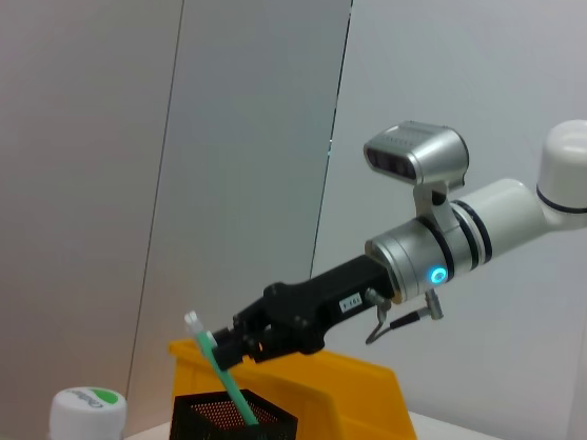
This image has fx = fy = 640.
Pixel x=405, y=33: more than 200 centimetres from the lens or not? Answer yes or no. no
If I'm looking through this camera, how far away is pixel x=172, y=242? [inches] I'd say 27.6 inches.
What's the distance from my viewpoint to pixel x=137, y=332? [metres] I'd say 0.674 metres.
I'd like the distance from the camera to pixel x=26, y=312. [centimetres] Maybe 54.4 centimetres.
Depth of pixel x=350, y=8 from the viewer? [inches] It's about 39.9 inches away.
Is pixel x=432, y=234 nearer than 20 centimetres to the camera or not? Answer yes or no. no
